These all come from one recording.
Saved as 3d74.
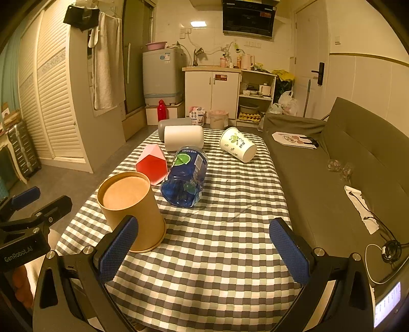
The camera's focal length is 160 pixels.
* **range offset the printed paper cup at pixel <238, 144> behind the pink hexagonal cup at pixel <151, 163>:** 8.2 cm
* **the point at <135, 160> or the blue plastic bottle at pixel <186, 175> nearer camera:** the blue plastic bottle at pixel <186, 175>
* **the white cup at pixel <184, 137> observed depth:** 39.3 cm
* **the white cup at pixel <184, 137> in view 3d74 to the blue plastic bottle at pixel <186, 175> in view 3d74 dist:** 18.2 cm
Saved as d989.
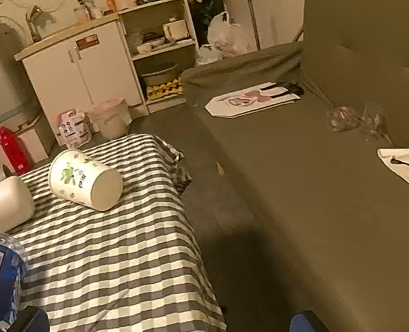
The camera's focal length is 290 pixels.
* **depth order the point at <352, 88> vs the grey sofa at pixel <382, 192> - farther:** the point at <352, 88>
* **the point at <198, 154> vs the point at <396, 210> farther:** the point at <198, 154>
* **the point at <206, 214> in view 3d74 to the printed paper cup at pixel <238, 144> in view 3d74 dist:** 19.7 cm
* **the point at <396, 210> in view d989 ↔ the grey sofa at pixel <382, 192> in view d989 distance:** 6.2 cm
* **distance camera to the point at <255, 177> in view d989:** 68.7 cm
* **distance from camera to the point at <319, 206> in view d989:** 56.6 cm
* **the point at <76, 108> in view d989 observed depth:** 190.0 cm
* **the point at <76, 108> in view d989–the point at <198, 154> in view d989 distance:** 102.6 cm
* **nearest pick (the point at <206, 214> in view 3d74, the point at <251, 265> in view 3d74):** the point at <251, 265> in view 3d74
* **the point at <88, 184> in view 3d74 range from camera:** 102.5 cm
